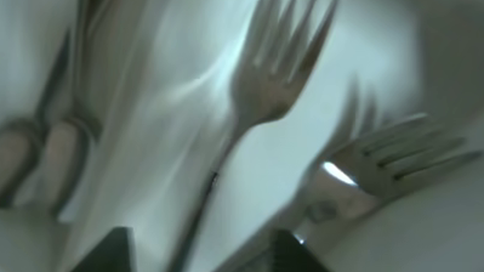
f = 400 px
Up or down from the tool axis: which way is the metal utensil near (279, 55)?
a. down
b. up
b.
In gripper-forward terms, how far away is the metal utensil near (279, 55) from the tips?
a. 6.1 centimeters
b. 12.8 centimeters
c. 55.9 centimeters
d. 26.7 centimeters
a.
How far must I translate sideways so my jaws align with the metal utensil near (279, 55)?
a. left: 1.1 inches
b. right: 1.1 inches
b.
